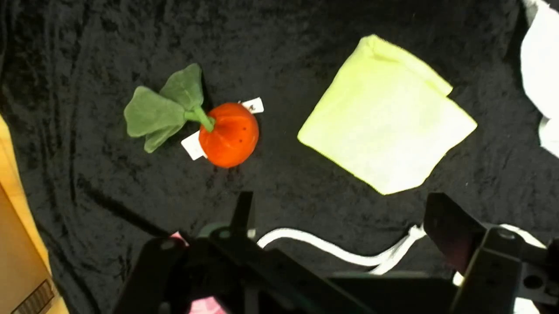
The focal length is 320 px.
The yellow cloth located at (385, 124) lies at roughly 43.8 cm from the camera.
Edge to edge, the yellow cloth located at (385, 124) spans 19.3 cm.
